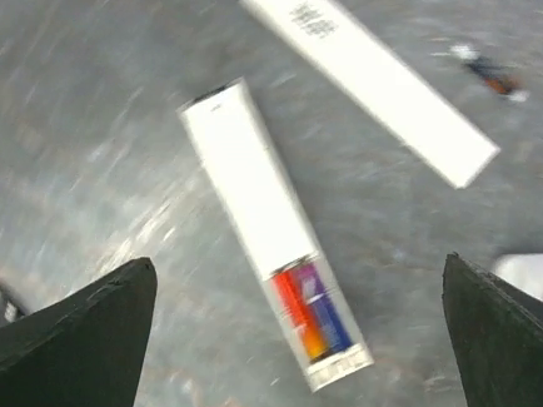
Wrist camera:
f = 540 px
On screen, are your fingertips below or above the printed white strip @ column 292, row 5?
below

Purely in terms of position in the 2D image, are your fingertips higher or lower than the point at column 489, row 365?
higher

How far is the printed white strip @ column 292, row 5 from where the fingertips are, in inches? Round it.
7 inches

